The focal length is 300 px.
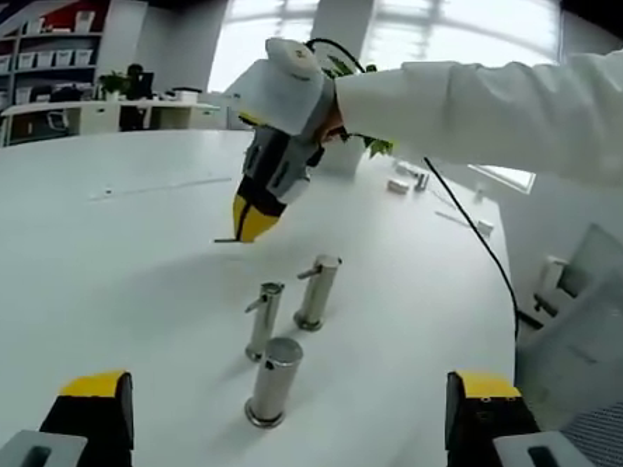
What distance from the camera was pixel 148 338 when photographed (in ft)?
0.608

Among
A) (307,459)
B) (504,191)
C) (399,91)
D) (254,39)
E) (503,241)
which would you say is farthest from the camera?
(254,39)

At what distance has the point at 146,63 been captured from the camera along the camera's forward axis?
437.9 cm

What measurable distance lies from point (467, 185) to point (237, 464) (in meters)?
2.476

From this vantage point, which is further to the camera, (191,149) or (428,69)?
(191,149)

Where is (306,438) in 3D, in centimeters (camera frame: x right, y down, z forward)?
(0.0, 12.8, 15.2)

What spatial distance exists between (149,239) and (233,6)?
4.891 metres

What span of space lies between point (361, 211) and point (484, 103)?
419 mm

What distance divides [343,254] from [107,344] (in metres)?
0.307

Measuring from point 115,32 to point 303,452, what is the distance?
6.202m

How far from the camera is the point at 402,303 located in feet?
1.061

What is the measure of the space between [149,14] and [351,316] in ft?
21.215

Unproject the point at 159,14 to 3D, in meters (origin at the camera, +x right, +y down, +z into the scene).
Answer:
(-2.856, -4.420, 4.058)

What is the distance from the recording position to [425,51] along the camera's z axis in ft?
6.984

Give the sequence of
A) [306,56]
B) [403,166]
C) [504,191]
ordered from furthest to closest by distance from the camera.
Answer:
1. [504,191]
2. [403,166]
3. [306,56]

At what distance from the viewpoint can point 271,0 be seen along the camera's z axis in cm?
306.8

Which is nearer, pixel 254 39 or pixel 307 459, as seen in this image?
pixel 307 459

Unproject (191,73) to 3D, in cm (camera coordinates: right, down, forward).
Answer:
(-198.0, -277.9, 421.9)

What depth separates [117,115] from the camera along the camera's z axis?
2272 millimetres

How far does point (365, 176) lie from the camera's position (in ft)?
3.274

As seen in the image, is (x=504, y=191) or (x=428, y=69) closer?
(x=428, y=69)

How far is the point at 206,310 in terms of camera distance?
23.4 centimetres

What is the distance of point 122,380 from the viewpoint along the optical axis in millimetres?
82
